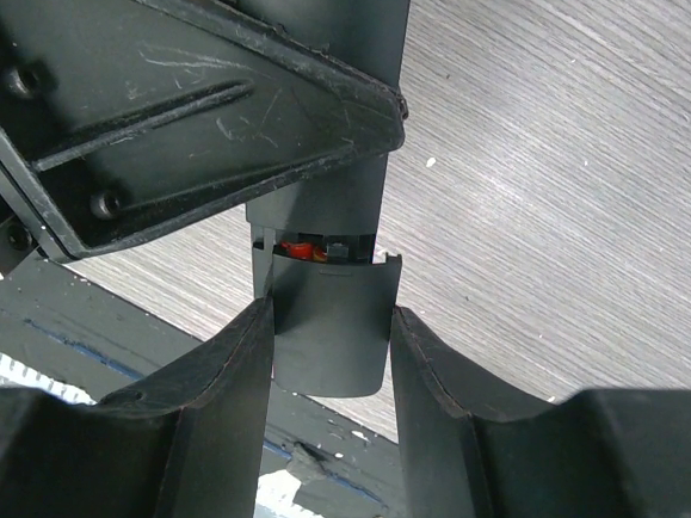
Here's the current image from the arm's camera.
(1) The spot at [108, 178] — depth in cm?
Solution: 11.0
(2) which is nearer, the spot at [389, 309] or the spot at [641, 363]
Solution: spot at [389, 309]
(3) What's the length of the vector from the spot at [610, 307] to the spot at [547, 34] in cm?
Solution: 16.3
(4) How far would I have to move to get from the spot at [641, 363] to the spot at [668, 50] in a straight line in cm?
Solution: 18.6
